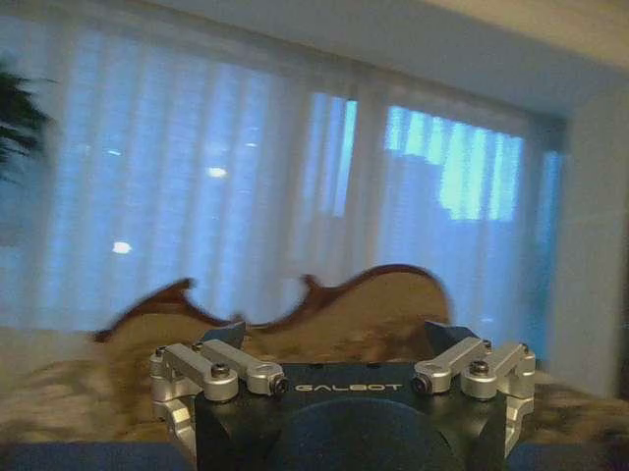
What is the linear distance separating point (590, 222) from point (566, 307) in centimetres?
52.1

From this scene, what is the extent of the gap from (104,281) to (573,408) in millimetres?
2249

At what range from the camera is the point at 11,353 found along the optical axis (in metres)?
2.047

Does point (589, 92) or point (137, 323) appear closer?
point (137, 323)

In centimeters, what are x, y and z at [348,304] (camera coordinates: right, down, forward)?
(15.4, 30.9, 187.0)

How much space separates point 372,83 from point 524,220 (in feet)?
5.090

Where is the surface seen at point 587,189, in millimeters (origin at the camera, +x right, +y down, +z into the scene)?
(1593, -301, 2258)

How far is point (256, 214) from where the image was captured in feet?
7.884

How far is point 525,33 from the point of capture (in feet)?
6.074

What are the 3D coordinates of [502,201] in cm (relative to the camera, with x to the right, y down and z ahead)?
(140.3, -29.6, 290.2)

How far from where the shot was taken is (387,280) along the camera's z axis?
1930mm

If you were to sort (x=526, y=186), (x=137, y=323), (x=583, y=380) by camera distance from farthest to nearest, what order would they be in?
1. (x=526, y=186)
2. (x=583, y=380)
3. (x=137, y=323)

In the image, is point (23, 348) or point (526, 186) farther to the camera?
point (526, 186)

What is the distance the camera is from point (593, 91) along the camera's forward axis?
2.277 m

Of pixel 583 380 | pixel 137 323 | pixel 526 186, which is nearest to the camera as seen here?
pixel 137 323

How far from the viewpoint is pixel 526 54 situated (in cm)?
200.7

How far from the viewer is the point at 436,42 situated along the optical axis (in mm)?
2026

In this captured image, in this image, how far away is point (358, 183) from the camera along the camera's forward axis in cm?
259.4

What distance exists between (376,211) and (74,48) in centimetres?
202.0

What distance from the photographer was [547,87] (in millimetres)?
2318

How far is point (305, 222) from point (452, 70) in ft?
4.185

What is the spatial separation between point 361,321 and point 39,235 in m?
1.783
